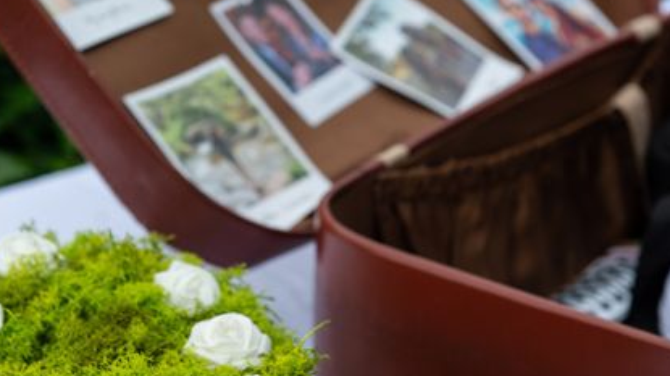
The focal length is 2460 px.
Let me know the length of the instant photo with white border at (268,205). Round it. approx. 10 cm
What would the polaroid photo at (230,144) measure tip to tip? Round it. approx. 10 cm
